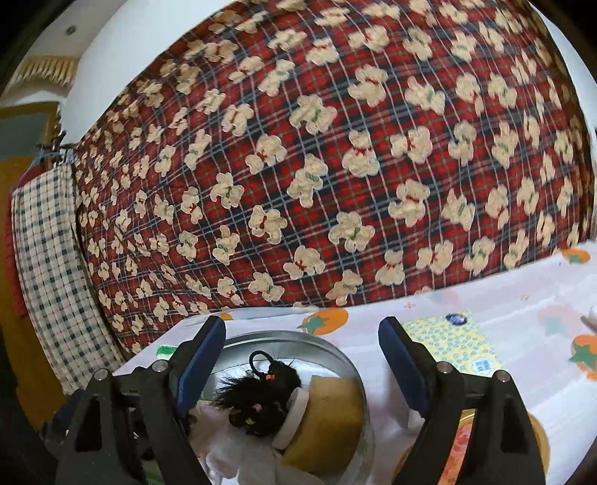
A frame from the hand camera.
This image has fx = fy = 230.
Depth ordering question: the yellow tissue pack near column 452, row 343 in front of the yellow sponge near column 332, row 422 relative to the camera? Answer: No
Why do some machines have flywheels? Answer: A flywheel stores rotational energy and helps keep a machine's speed steady.
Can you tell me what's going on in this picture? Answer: A two-fingered gripper reaches over a table with a white patterned cover that holds a round container of small items and a yellow patterned packet, with a red plaid teddy bear fabric hanging behind.
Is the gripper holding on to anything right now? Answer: No, its jaws are open and don't appear to be gripping anything.
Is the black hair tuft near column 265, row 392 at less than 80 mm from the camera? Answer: No
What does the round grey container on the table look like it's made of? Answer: It looks like it's made of metal.
